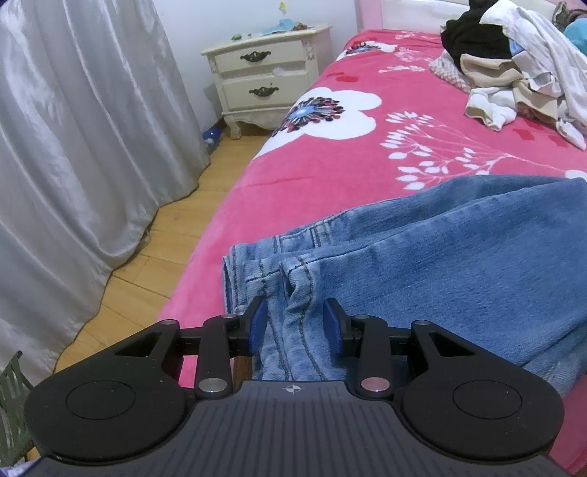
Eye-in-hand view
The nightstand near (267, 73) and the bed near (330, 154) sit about one hundred four centimetres from each other.
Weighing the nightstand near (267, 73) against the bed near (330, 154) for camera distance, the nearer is the bed.
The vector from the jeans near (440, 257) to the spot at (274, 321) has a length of ten centimetres.
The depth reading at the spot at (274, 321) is fourteen centimetres.
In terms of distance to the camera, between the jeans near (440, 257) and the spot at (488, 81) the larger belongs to the spot at (488, 81).
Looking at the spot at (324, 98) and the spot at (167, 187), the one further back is the spot at (167, 187).
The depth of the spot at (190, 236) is ninety-seven centimetres.
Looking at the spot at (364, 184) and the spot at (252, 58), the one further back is the spot at (252, 58).
